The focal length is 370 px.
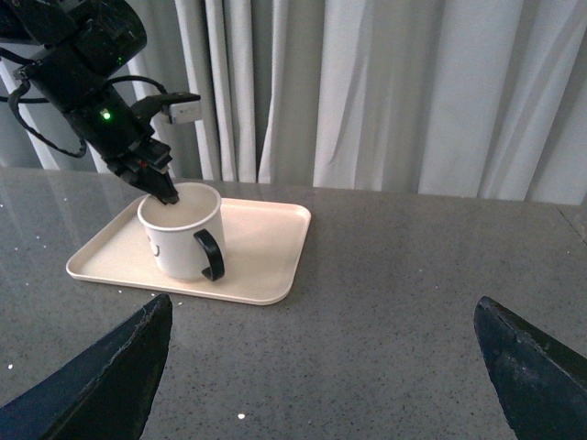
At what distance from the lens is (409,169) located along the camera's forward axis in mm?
651

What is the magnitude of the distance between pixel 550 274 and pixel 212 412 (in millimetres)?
443

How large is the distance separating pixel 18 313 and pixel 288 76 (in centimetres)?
48.9

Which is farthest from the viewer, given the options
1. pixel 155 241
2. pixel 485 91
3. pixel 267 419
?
pixel 485 91

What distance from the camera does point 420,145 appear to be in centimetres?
61.5

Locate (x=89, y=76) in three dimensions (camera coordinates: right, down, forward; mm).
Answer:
(-181, -131, 320)

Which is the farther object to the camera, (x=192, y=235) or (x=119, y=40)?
(x=192, y=235)

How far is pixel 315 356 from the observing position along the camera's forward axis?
369 millimetres

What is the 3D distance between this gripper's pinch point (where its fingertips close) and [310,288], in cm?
35.7

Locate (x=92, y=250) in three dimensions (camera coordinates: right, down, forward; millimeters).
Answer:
(-288, 38, 518)

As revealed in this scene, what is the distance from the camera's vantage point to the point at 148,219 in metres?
0.420

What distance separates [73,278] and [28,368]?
13.7 cm

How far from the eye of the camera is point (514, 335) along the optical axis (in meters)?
0.082

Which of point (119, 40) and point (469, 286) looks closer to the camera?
point (119, 40)

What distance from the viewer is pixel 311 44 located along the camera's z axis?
553mm

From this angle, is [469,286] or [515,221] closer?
[469,286]

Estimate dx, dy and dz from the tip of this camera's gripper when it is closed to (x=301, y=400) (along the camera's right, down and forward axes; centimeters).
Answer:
(-0.1, 13.7, 22.9)

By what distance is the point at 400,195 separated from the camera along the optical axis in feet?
2.149

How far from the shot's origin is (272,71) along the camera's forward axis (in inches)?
22.04

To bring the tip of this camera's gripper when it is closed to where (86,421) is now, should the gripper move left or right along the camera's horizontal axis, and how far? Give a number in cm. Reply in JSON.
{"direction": "left", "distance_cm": 4.5}

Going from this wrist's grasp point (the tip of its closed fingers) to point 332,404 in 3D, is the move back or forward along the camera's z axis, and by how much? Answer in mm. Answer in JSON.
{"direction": "forward", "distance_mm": 224}

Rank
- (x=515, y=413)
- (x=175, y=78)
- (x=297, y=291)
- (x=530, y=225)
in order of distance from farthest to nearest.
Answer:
(x=175, y=78)
(x=530, y=225)
(x=297, y=291)
(x=515, y=413)

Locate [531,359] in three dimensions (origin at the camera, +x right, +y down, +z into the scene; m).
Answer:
(0.051, 0.029, 0.078)

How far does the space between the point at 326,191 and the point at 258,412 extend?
1.408 ft

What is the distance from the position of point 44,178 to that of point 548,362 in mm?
880

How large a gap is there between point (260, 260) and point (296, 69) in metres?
0.309

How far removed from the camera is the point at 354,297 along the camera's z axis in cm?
43.7
